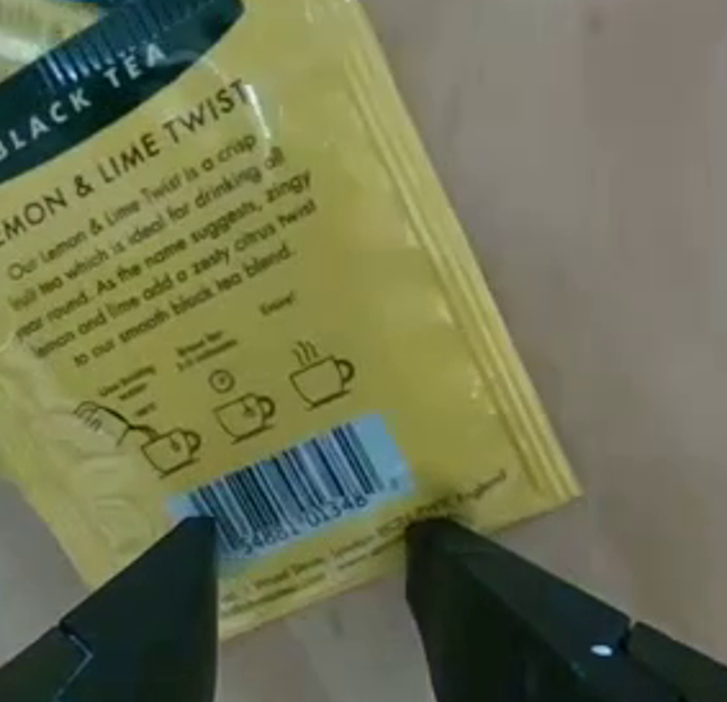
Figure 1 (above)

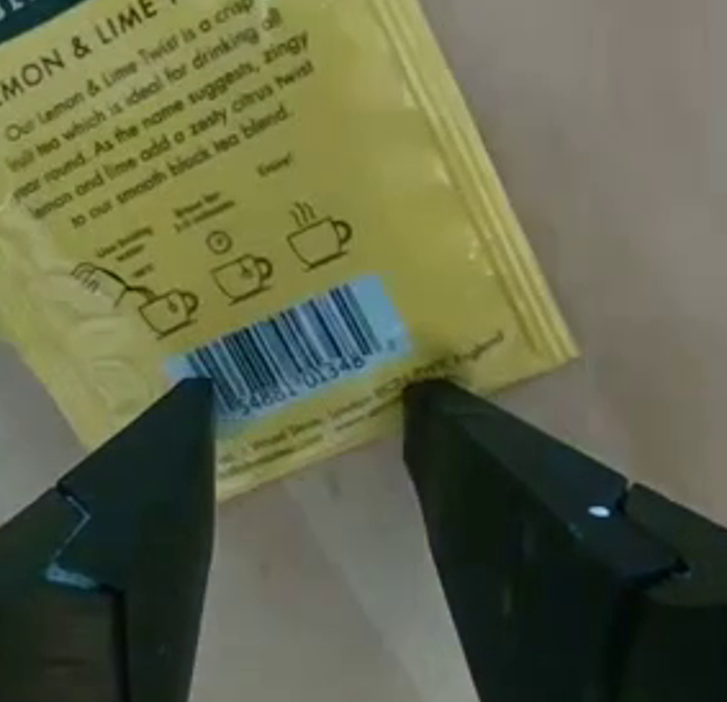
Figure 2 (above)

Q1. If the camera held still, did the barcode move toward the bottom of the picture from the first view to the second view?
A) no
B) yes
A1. A)

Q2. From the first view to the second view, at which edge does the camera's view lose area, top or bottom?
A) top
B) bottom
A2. A)

